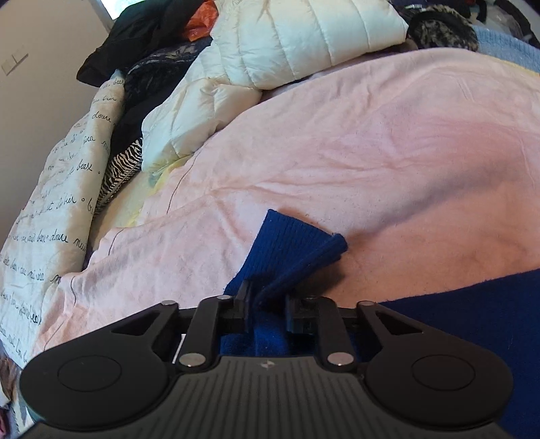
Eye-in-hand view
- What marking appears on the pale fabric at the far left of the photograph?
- Dark, handwriting-like script
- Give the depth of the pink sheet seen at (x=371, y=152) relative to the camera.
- 7.7 in.
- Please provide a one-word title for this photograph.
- Bedding
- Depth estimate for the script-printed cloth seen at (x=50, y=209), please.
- 14.2 in.
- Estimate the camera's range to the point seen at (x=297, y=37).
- 11.3 in.
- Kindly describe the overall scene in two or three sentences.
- A black two-fingered gripper reaches in from the bottom of the view and appears to be holding a piece of navy fabric above a pale pink bed covering. Puffy white fabric and assorted dark items lie along the far side, and a plain wall is visible at the upper left.
